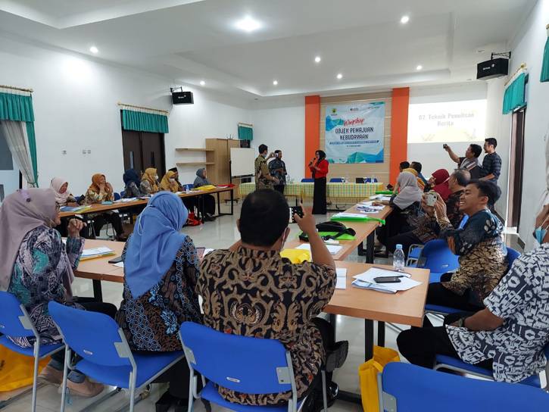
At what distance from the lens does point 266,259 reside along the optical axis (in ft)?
4.03

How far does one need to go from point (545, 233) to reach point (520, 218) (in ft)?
15.3

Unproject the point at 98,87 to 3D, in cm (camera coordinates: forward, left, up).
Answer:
(709, 353, 237)

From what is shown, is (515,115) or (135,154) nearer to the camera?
(515,115)

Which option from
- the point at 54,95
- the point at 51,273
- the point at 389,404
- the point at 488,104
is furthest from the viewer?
the point at 488,104

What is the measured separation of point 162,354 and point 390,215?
12.1ft

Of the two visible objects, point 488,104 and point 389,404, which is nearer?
point 389,404

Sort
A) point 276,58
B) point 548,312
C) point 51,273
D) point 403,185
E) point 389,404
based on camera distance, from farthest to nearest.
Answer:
point 276,58, point 403,185, point 51,273, point 548,312, point 389,404

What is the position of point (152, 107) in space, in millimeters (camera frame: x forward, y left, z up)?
(8484, 2920, 2366)

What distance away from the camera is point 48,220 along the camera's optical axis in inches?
74.9

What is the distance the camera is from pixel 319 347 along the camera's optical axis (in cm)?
144

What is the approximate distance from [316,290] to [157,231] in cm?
79

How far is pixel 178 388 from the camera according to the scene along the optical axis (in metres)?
1.85

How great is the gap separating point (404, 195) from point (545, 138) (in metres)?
1.58

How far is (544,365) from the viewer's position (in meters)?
1.36

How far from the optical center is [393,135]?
35.2ft

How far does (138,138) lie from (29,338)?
7003 millimetres

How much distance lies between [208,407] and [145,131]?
7.53 meters

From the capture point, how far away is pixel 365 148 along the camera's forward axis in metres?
11.2

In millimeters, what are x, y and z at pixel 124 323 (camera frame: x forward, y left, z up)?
(1643, 695, -542)

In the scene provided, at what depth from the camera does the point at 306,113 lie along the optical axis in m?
11.8

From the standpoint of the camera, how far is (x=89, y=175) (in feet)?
23.1
